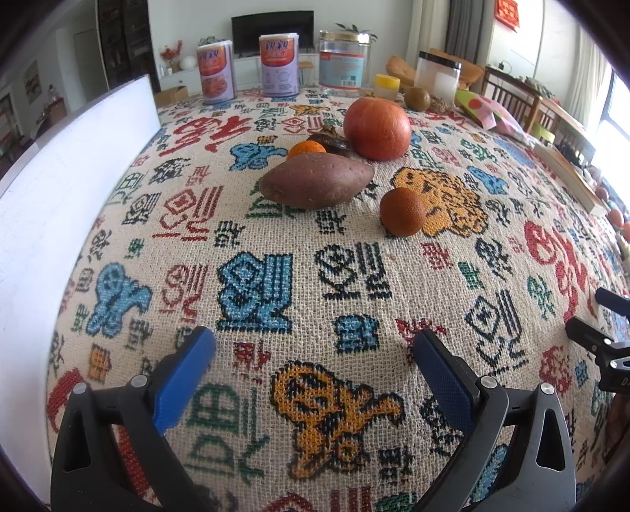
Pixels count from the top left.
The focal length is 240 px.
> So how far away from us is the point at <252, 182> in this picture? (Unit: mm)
190 millimetres.
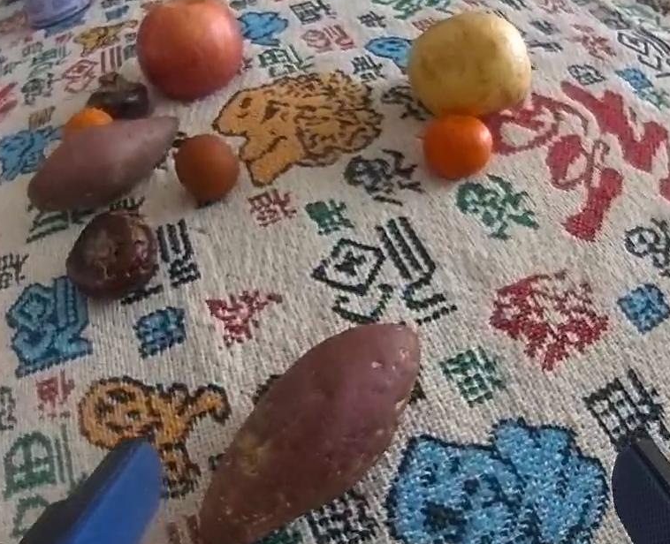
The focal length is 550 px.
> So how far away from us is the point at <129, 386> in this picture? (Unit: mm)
201 millimetres.
